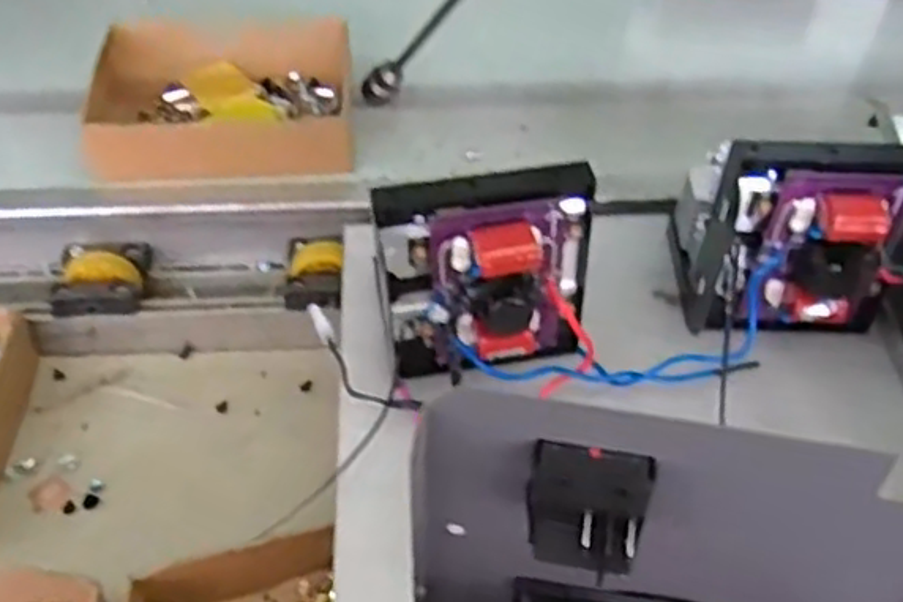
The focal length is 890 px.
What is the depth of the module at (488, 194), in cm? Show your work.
Opposite edges: (373, 222), (596, 190)
Actual size ≈ 11.2 cm
Size in the image = sqrt((596 - 373)^2 + (222 - 190)^2) = 225 px
Distance from the camera = focal length * actual size / size in the image = 890 * 11.2 / 225 = 44.3 cm
